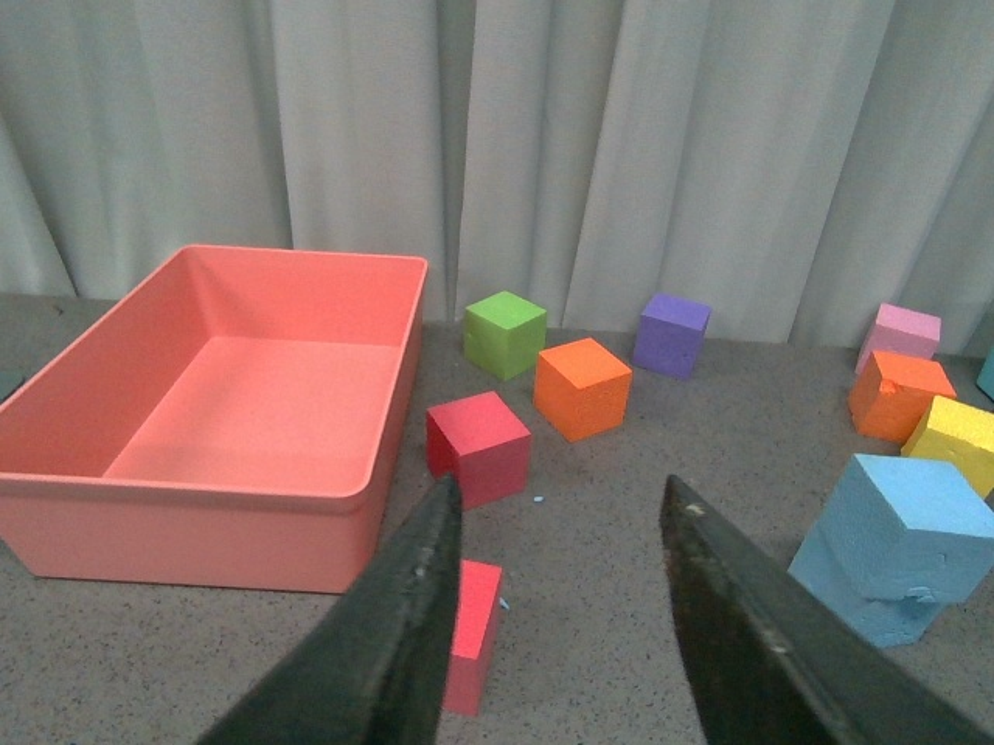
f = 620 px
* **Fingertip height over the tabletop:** 0.276 m
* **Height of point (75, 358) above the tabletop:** 0.098 m
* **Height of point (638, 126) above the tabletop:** 0.232 m
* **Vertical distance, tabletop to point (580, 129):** 0.220 m
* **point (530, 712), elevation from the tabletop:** 0.000 m
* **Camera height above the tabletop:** 0.347 m
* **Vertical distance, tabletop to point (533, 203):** 0.145 m
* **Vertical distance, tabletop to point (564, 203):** 0.144 m
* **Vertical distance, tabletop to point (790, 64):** 0.294 m
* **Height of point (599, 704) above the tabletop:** 0.000 m
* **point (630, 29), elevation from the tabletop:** 0.313 m
